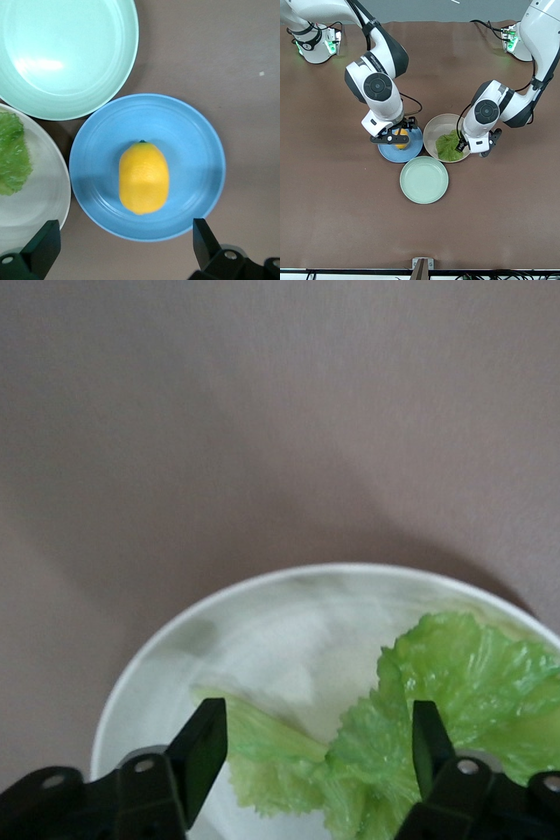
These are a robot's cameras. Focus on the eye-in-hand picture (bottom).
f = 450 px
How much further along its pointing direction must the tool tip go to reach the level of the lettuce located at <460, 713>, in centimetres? 0.7 centimetres along the approach axis.
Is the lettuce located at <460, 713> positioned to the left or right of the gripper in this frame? Going by the photo, right.
